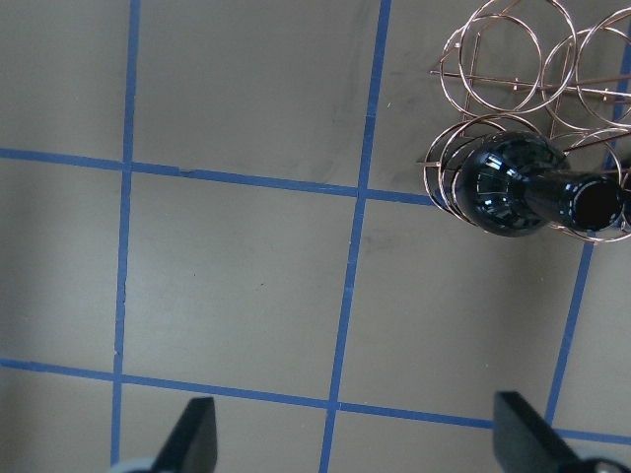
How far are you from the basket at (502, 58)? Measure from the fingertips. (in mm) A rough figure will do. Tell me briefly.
399 millimeters in a straight line.
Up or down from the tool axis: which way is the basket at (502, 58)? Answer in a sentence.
Go up.
